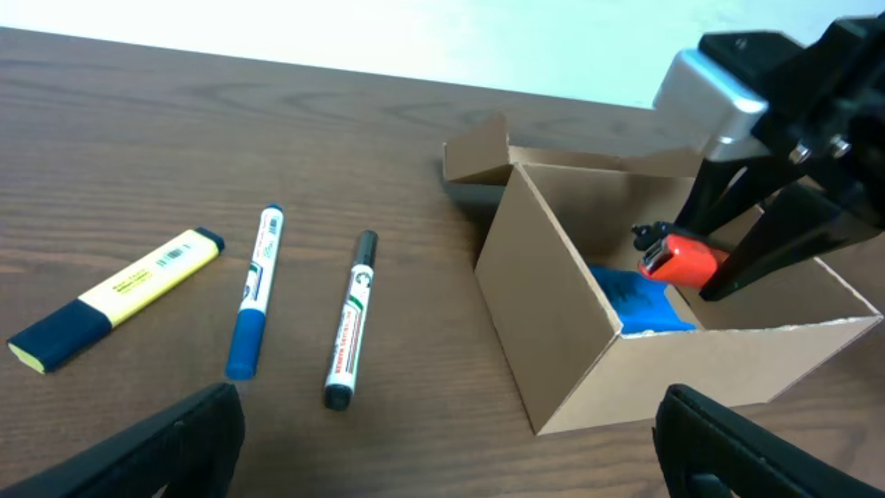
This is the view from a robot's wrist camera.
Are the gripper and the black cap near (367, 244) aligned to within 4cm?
No

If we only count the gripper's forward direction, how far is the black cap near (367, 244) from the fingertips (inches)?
Roughly 9in

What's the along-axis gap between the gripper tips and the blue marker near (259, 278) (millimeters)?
Roughly 170mm

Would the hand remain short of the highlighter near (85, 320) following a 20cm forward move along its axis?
No

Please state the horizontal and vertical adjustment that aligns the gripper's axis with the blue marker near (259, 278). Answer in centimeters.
Left by 12cm; down by 7cm

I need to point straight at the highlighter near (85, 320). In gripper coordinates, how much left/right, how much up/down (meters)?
Left by 0.19m; down by 0.06m

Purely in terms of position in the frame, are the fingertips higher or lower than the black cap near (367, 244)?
Lower

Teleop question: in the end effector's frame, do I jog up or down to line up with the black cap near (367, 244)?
Down

